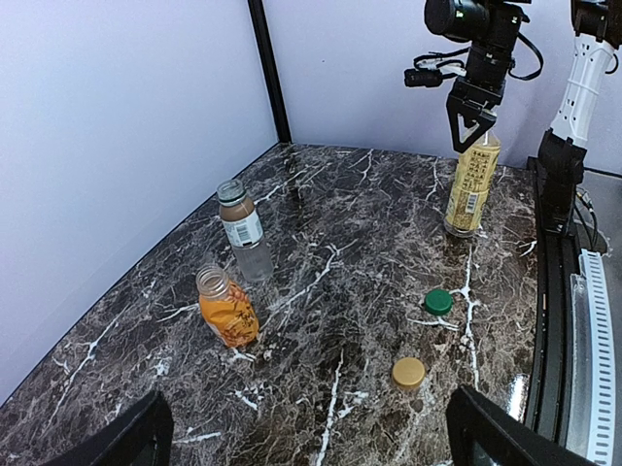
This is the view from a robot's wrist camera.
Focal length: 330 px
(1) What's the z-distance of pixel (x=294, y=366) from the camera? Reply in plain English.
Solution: The distance from the camera to pixel (x=294, y=366) is 39.9 centimeters.
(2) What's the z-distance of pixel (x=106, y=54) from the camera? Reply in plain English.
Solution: The distance from the camera to pixel (x=106, y=54) is 49.9 centimeters.
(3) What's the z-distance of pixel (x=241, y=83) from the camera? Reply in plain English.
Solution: The distance from the camera to pixel (x=241, y=83) is 83.9 centimeters.
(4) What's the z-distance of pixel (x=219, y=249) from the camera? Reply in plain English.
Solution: The distance from the camera to pixel (x=219, y=249) is 62.0 centimeters.
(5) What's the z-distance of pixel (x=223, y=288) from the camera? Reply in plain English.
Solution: The distance from the camera to pixel (x=223, y=288) is 38.6 centimeters.
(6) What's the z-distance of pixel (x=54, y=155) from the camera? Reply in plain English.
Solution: The distance from the camera to pixel (x=54, y=155) is 46.5 centimeters.
